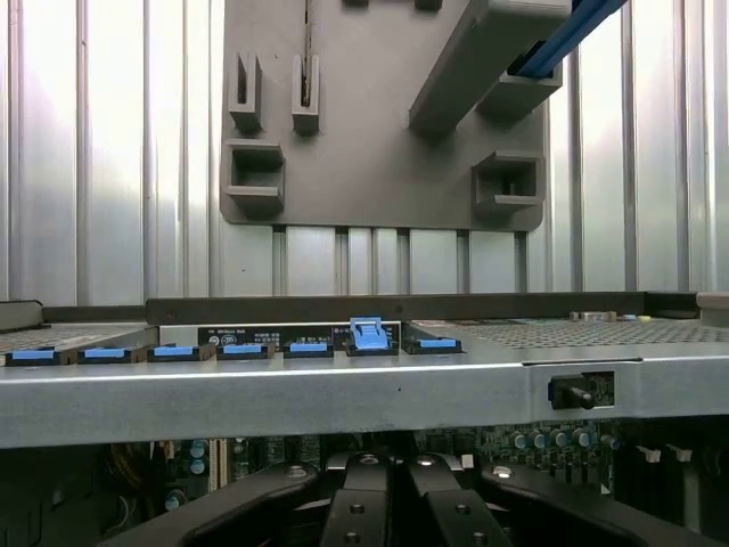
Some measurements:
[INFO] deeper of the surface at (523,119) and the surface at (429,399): The surface at (523,119).
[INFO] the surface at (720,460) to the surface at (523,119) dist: 24 centimeters.
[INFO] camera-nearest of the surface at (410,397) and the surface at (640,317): The surface at (410,397).
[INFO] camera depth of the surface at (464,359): 13 centimeters.
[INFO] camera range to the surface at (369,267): 29 centimeters.
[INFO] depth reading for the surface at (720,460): 26 centimeters.
